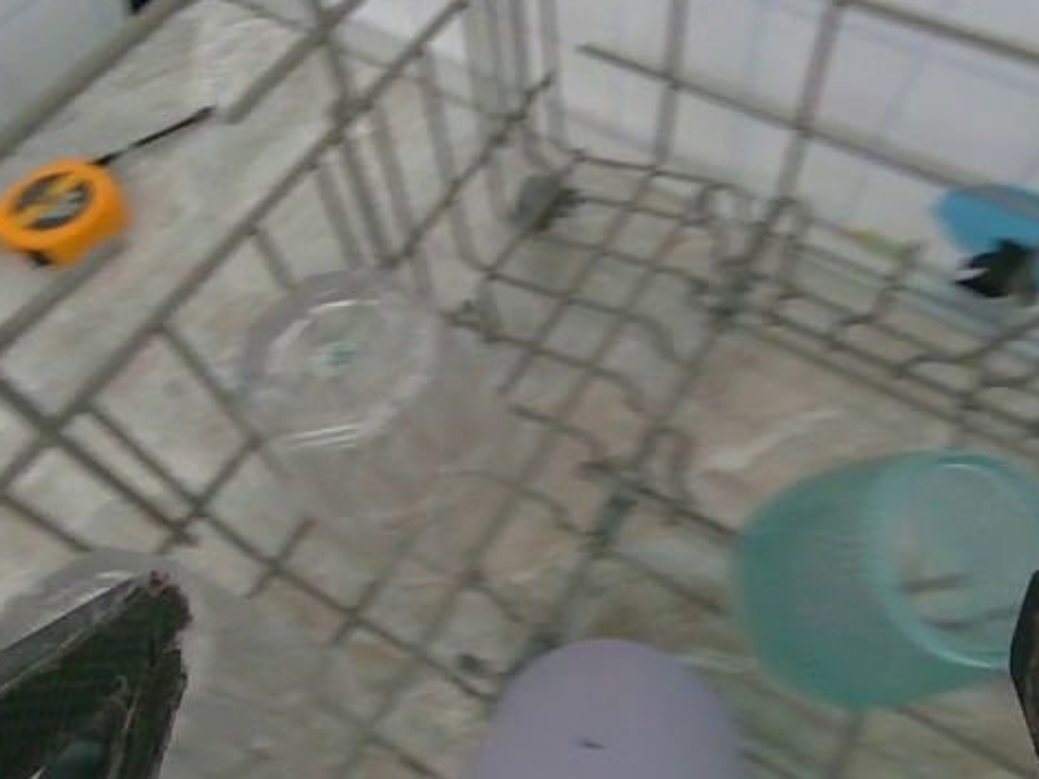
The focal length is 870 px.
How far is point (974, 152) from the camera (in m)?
0.40
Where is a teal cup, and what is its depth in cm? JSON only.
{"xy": [899, 575], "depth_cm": 21.2}
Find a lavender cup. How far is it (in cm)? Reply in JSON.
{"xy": [602, 747], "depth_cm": 20.9}
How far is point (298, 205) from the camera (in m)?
0.47
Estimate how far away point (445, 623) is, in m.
0.35
